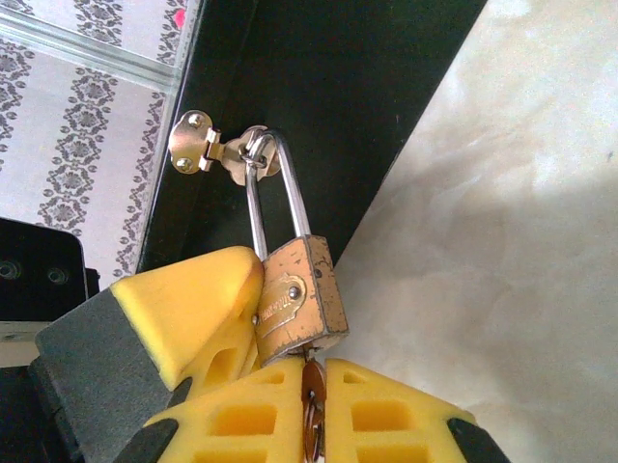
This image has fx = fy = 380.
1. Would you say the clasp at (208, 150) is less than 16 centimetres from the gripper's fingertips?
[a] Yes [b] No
a
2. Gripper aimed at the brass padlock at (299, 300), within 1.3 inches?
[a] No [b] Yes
b
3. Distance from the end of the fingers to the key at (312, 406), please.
1.1 centimetres
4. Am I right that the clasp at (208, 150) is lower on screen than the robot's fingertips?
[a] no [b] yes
a
